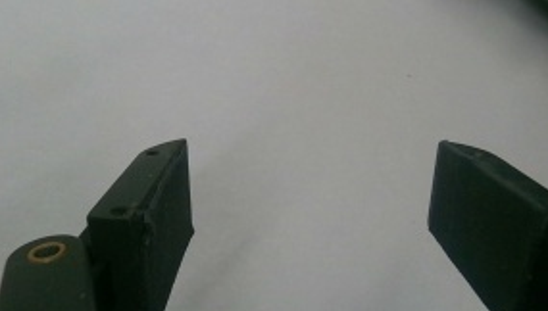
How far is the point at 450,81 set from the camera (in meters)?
0.265

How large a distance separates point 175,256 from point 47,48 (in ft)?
0.460

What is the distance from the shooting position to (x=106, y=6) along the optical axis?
0.207m

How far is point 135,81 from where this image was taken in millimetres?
190

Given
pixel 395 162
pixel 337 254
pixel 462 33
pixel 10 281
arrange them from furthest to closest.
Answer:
pixel 462 33, pixel 395 162, pixel 337 254, pixel 10 281

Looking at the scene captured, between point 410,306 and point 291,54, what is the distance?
0.140 meters

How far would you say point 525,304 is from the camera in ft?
0.242

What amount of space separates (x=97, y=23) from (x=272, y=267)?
14.1 cm

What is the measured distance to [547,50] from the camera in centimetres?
32.4

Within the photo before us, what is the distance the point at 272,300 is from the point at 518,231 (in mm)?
104

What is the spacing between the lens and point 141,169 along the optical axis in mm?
87

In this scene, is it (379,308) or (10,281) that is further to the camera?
(379,308)

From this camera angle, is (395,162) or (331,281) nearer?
(331,281)

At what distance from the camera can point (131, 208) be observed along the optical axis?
0.072m

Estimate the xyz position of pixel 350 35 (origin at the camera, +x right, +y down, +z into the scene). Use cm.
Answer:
(4.7, -7.3, 25.6)

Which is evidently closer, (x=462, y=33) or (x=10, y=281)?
(x=10, y=281)

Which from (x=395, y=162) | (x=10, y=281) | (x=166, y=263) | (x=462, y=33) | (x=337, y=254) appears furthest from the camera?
(x=462, y=33)

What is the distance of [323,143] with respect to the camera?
20.7 cm

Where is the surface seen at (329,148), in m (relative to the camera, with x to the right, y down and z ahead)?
(0.027, -0.003, 0.206)

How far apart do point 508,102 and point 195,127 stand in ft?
0.685

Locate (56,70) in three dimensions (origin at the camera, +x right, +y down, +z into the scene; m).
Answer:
(-0.094, -0.037, 0.180)

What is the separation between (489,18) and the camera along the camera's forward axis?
320 millimetres

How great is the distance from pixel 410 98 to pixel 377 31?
5.2 cm
